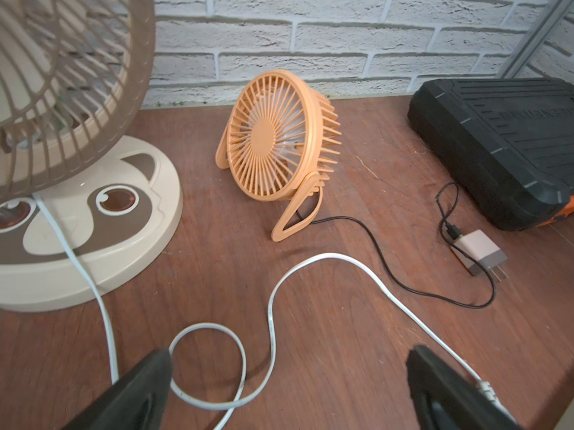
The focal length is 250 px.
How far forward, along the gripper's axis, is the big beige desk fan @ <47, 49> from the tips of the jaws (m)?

Approx. 0.115 metres.

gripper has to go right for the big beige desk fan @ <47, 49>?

No

